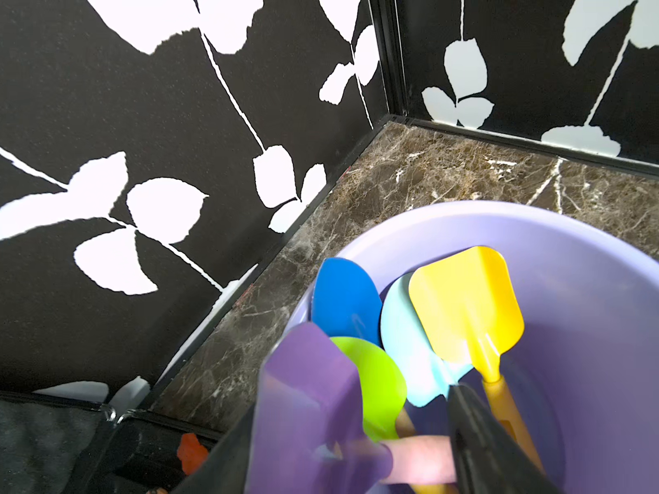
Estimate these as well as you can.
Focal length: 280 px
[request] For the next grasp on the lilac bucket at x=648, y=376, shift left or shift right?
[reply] Going by the photo, right.
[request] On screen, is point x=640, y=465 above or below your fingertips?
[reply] In the image, point x=640, y=465 is below the fingertips.
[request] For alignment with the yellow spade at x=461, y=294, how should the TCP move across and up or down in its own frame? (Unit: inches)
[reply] You'd move 2.6 in to the right and 1.1 in down.
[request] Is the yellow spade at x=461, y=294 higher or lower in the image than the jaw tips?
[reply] The yellow spade at x=461, y=294 is higher in the image.
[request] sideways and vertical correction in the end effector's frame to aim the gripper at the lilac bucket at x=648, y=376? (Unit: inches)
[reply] Aligning the claw with the lilac bucket at x=648, y=376 in the end effector's frame takes 5.8 in to the right and 1.4 in down.
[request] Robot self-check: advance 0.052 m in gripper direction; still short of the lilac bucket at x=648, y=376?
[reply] Nope
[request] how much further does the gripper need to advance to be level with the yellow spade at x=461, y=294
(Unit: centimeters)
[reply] 9.1 cm more.
